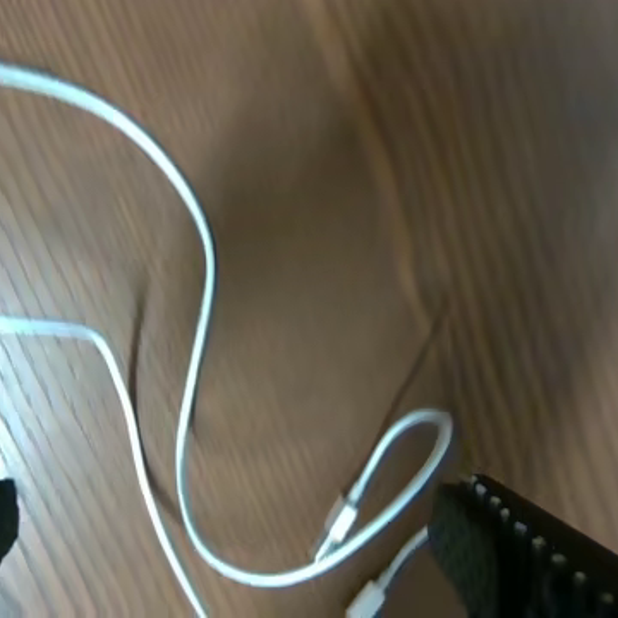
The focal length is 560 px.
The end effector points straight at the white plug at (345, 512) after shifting 5.0 centimetres right and 10.8 centimetres down.
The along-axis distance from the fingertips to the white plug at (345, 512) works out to 10.3 centimetres.
